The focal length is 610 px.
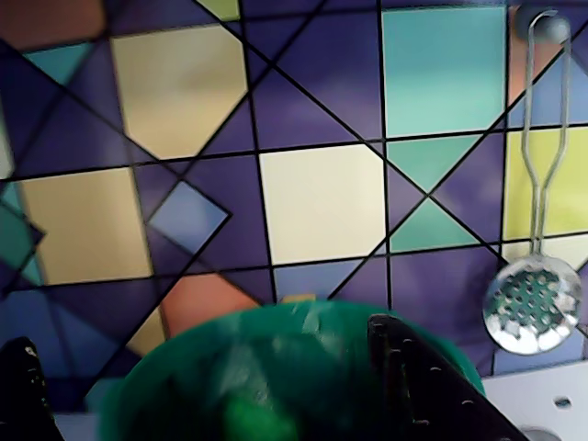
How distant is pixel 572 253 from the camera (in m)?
0.283

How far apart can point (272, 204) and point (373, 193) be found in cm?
4.3

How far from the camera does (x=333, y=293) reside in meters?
0.275

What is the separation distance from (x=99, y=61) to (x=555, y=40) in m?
0.179

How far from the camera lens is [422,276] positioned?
27.7cm

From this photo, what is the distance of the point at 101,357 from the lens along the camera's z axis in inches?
11.12

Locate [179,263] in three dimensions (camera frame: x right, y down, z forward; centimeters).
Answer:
(-5.9, 2.0, 26.3)

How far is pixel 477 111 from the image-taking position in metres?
0.246

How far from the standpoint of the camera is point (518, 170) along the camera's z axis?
259mm

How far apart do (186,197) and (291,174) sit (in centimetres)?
4.5

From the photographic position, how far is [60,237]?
0.255 meters

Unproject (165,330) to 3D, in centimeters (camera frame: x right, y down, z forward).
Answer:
(-7.0, 5.3, 27.8)

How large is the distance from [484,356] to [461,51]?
0.515 feet

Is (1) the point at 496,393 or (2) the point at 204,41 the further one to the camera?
(1) the point at 496,393

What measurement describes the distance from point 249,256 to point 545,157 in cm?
13.6

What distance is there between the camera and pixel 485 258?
27.7 centimetres

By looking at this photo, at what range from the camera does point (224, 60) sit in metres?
0.228

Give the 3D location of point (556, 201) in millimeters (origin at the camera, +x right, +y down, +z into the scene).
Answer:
(110, -7, 268)

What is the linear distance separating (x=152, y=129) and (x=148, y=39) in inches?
1.39
